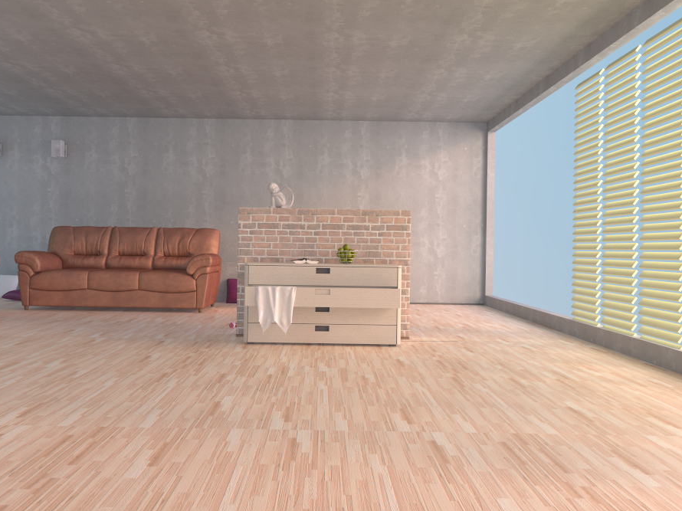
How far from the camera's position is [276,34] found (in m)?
5.50

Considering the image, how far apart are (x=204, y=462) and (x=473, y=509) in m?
0.91

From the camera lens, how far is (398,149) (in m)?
9.22

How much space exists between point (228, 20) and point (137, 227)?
12.4ft

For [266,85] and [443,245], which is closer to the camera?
[266,85]

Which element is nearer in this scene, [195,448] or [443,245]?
[195,448]

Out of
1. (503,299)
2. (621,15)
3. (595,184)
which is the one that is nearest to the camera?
(621,15)

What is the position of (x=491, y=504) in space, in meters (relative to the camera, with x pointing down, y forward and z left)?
(0.72, 1.98, -0.43)

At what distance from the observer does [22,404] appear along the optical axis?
306cm

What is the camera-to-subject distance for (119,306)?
7.41 m

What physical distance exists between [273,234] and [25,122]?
539 cm

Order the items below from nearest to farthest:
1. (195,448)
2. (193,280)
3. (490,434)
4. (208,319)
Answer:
1. (195,448)
2. (490,434)
3. (208,319)
4. (193,280)

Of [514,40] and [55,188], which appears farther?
[55,188]

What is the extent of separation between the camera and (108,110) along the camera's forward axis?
867 centimetres

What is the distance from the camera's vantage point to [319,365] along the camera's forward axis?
423cm

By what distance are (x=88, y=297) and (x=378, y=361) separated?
4222 mm

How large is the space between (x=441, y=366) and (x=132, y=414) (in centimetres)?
207

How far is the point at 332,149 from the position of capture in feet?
30.2

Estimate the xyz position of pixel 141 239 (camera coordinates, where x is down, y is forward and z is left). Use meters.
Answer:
(-0.19, 8.13, 2.41)

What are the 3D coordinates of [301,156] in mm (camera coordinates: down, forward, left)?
(-1340, 9184, 536)

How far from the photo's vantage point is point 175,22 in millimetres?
5232

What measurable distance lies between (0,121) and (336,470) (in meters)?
8.62

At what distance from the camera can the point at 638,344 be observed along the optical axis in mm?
4759
